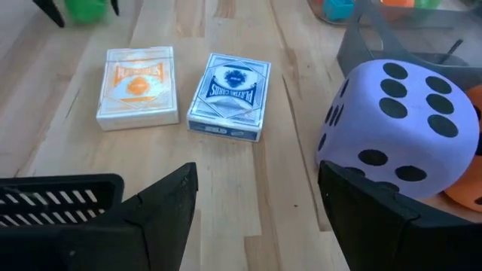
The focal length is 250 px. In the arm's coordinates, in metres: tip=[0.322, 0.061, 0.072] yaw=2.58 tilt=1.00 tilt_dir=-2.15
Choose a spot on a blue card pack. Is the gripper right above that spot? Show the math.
Blue card pack: pixel (229, 95)
Going straight down, the gripper lands at: (251, 235)
Error right in the picture ≈ -0.019 m
Error up in the picture ≈ 0.117 m
Picture right, in the arm's axes = (cos(yaw), sin(yaw)) = (cos(2.58), sin(2.58)) = (-0.846, 0.533)
Picture up, in the arm's axes = (-sin(yaw), cos(yaw)) = (-0.533, -0.846)
Move = error right * picture right + error up * picture up = -0.019 * (-0.846, 0.533) + 0.117 * (-0.533, -0.846) = (-0.046, -0.109) m
Goal = tip + move = (0.322, 0.061) + (-0.046, -0.109) = (0.276, -0.048) m
Distance to move = sqrt((-0.046)^2 + (-0.109)^2) = 0.118 m
Lined up (within 0.02 m)? 0.118 >= 0.02, so no
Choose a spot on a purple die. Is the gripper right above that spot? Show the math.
Purple die: pixel (398, 129)
Going straight down, the gripper lands at: (251, 235)
Error right in the picture ≈ 0.083 m
Error up in the picture ≈ 0.038 m
Picture right, in the arm's axes = (cos(yaw), sin(yaw)) = (cos(2.58), sin(2.58)) = (-0.846, 0.533)
Picture up, in the arm's axes = (-sin(yaw), cos(yaw)) = (-0.533, -0.846)
Move = error right * picture right + error up * picture up = 0.083 * (-0.846, 0.533) + 0.038 * (-0.533, -0.846) = (-0.090, 0.012) m
Goal = tip + move = (0.322, 0.061) + (-0.090, 0.012) = (0.232, 0.073) m
Distance to move = sqrt((-0.090)^2 + 0.012^2) = 0.091 m
Lined up (within 0.02 m)? 0.091 >= 0.02, so no
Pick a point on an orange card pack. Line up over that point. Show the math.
Orange card pack: pixel (139, 86)
Going straight down, the gripper lands at: (251, 235)
Error right in the picture ≈ -0.102 m
Error up in the picture ≈ 0.123 m
Picture right, in the arm's axes = (cos(yaw), sin(yaw)) = (cos(2.58), sin(2.58)) = (-0.846, 0.533)
Picture up, in the arm's axes = (-sin(yaw), cos(yaw)) = (-0.533, -0.846)
Move = error right * picture right + error up * picture up = -0.102 * (-0.846, 0.533) + 0.123 * (-0.533, -0.846) = (0.021, -0.158) m
Goal = tip + move = (0.322, 0.061) + (0.021, -0.158) = (0.343, -0.097) m
Distance to move = sqrt(0.021^2 + (-0.158)^2) = 0.159 m
Lined up to begin with (within 0.02 m)? 0.159 >= 0.02, so no
